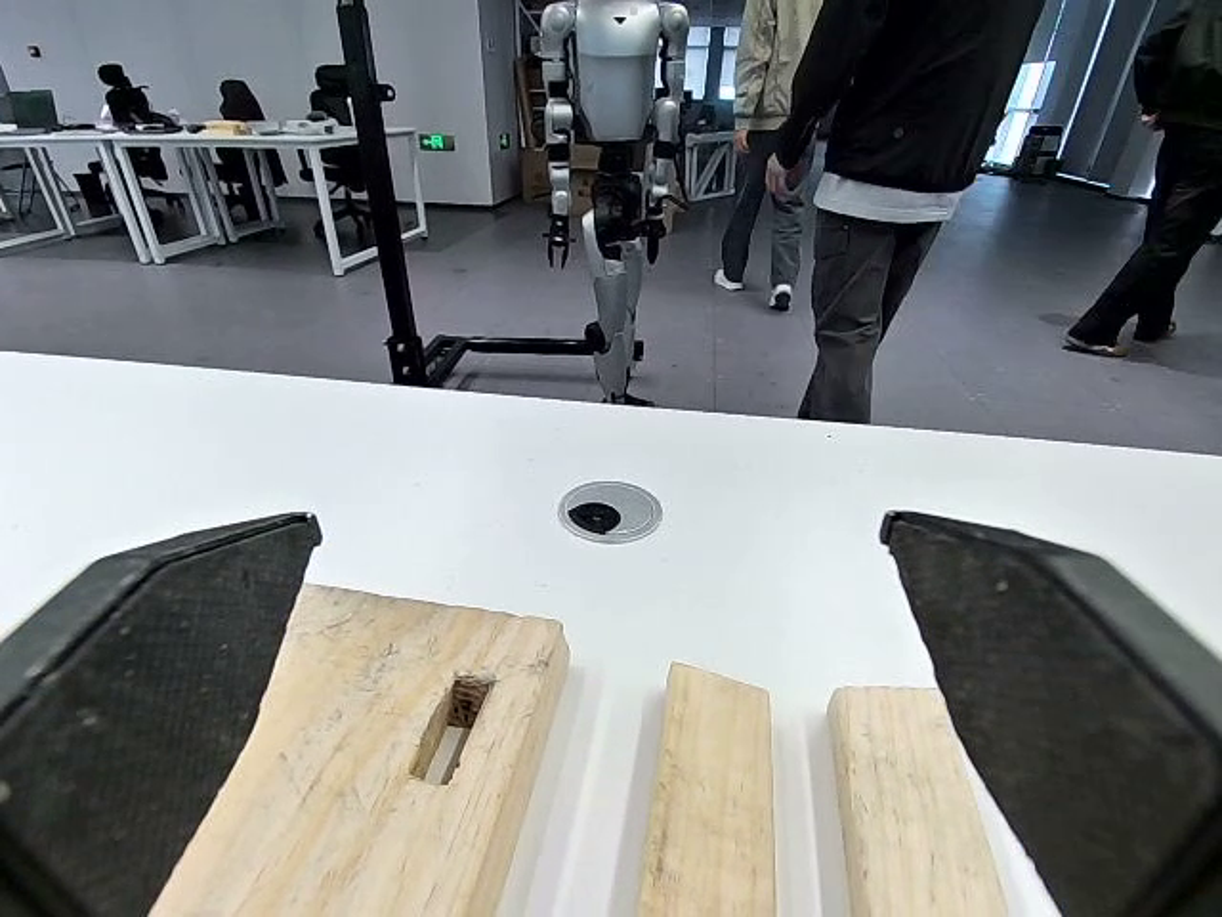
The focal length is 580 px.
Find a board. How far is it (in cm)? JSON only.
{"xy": [711, 841], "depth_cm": 16.3}
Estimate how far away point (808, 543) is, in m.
0.307
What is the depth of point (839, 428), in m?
0.411
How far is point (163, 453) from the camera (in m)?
0.374
